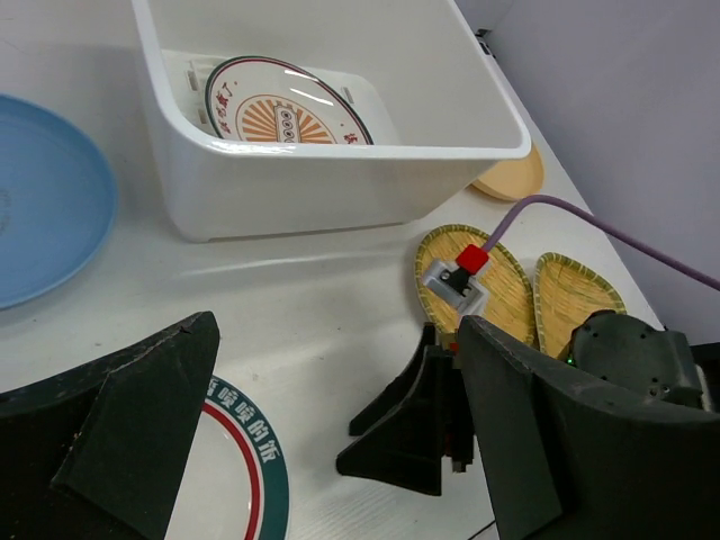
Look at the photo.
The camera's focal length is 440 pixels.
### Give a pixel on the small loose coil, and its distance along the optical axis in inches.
I can't spot any small loose coil.

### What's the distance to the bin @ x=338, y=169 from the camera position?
It's about 12.7 inches away.

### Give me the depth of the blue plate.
Somewhere near 14.3 inches.

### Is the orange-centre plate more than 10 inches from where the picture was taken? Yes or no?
yes

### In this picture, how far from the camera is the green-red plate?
About 13.5 inches from the camera.

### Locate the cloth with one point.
I can't find the cloth in this picture.

